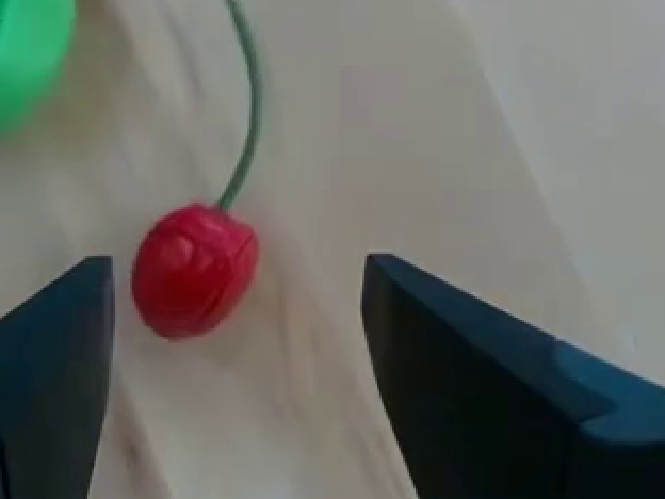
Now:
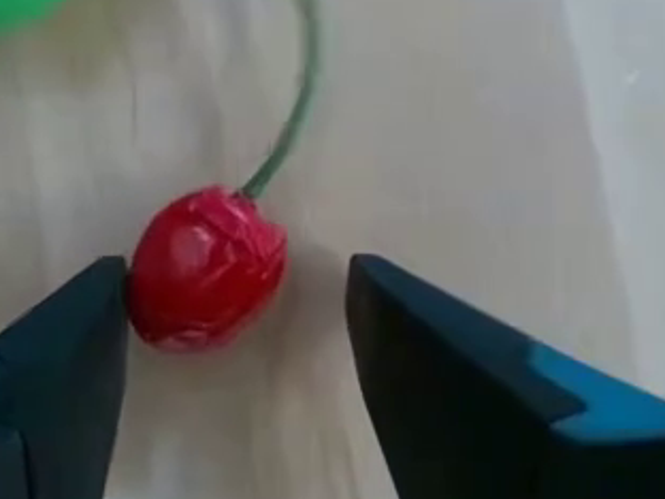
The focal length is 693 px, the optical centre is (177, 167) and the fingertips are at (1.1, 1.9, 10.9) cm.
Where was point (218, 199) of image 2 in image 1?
[192, 213]
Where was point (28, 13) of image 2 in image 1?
[24, 109]
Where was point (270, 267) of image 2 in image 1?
[237, 261]
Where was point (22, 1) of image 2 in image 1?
[16, 101]
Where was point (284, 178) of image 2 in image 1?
[255, 189]
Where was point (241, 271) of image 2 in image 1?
[215, 268]
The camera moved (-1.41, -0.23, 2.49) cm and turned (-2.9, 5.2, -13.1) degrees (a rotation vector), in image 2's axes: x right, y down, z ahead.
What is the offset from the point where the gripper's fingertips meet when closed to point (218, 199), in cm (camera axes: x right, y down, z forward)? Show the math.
Same point in image 1: (192, 213)
Lens distortion: small
Without the rotation = (192, 213) rotated by (2.9, -5.2, 13.1) degrees = (123, 173)
Shift in x = 123 - 218 = -95 px
Pixels from centre = 123 - 177 = -54 px
Depth = (focal length * move right - pixels from centre * move ahead) / shift = (693 * (-1.41) - (-54) * 2.49) / (-95) = (-977.13 - (-134.46)) / (-95) = -842.67 / (-95) = 8.9 cm
Right of the camera = (x - centre x) * depth / focal length = (218 - 177) * 8.9 / 693 = 0.5 cm
Down from the camera = (y - centre y) * depth / focal length = (199 - 167) * 8.9 / 693 = 0.4 cm
From the fingertips = (right, down, depth) - fingertips = (0.5, 0.4, 8.9) - (1.1, 1.9, 10.9) = (-0.6, -1.5, -2.0) cm
Would the fingertips close on that exact spot? no
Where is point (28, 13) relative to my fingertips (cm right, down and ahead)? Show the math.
Same point in image 1: (24, 109)
Lens distortion: small
Without the rotation = (24, 109) rotated by (2.9, -5.2, 13.1) degrees = (-22, 30)
Shift in x = -22 - 28 = -50 px
Pixels from centre = -22 - 177 = -199 px
Depth = (focal length * move right - pixels from centre * move ahead) / shift = (693 * (-1.41) - (-199) * 2.49) / (-50) = (-977.13 - (-495.51)) / (-50) = -481.62 / (-50) = 9.6 cm
Right of the camera = (x - centre x) * depth / focal length = (28 - 177) * 9.6 / 693 = -2.1 cm
Down from the camera = (y - centre y) * depth / focal length = (13 - 167) * 9.6 / 693 = -2.1 cm
From the fingertips = (right, down, depth) - fingertips = (-2.1, -2.1, 9.6) - (1.1, 1.9, 10.9) = (-3.2, -4.0, -1.3) cm
Would the fingertips close on that exact spot? no
